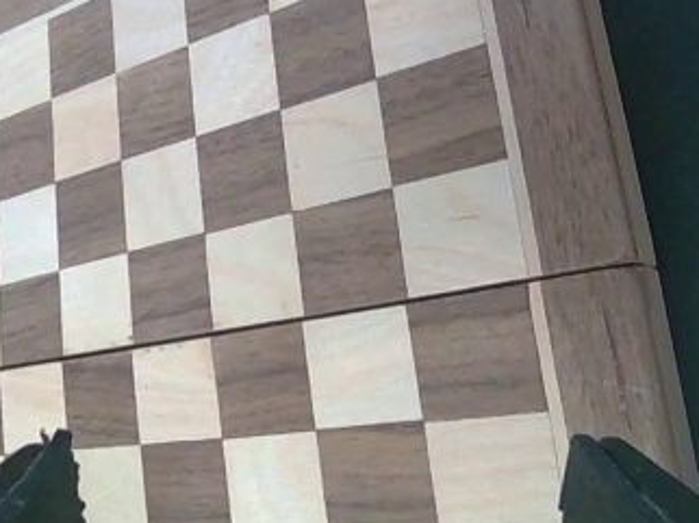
The spot at pixel (400, 1) to the spot at pixel (42, 107), how far (mm)? No need to be exact.
137 millimeters.
The spot at pixel (613, 491) to the spot at pixel (674, 189), how far (mm)? No need to be exact.
142 millimeters.
The spot at pixel (29, 352) to the spot at pixel (687, 74), how far (mm)? No need to be exact.
214 millimeters.
Where along the depth axis is the spot at pixel (42, 107), counting from the camera (mm)? No need to be exact.
285 millimeters.
What's the depth to the spot at pixel (674, 189) (mm)? No need to be exact.
209 millimeters.
Does the spot at pixel (526, 68) fall at a range of less than 98 millimeters from the camera? Write 1 for yes and 0 for no.
0
